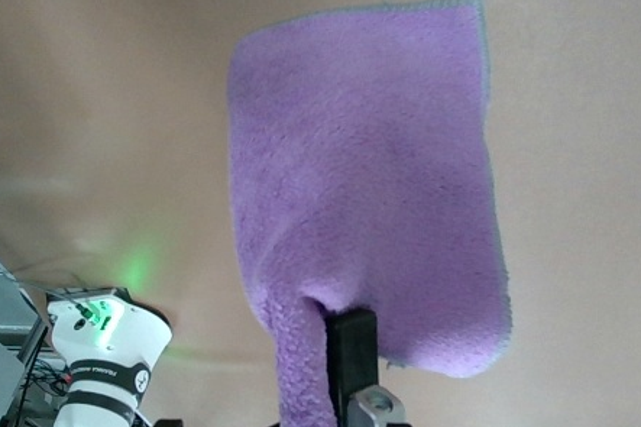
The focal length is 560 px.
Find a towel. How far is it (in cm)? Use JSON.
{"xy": [363, 183], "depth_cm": 13.5}
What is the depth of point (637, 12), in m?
0.47
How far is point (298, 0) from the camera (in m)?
0.50
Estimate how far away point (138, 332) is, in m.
0.93
